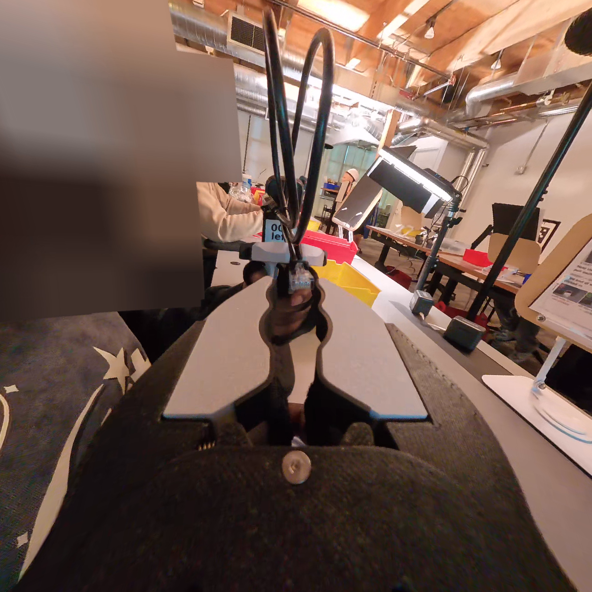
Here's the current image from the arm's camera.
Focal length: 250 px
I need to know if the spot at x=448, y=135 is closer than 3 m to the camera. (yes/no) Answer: No
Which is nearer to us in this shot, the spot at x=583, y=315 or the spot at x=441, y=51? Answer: The spot at x=583, y=315
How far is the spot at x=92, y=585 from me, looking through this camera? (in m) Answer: About 0.04 m
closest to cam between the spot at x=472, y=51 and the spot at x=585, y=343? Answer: The spot at x=585, y=343
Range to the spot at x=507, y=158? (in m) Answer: About 4.62 m
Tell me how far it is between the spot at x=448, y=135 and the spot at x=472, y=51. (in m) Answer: About 1.36 m
